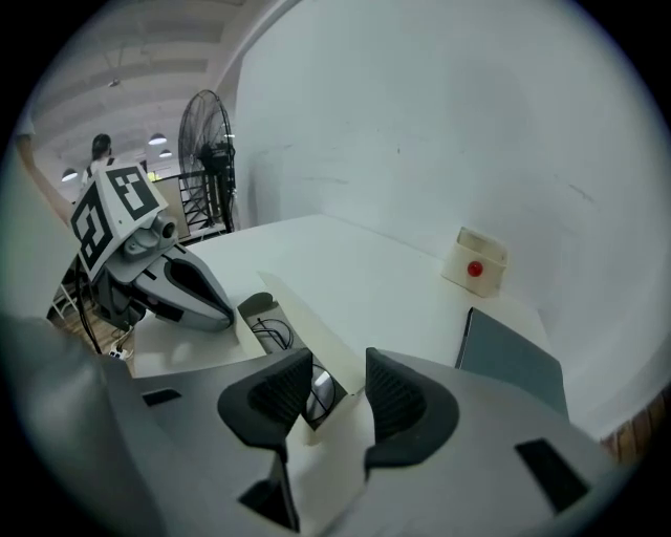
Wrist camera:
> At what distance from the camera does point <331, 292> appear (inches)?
Approx. 10.3 in.
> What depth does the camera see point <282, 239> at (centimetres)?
Approx. 41.2 cm.
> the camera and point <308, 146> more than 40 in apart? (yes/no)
No.
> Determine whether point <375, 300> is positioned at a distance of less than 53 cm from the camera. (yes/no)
Yes.
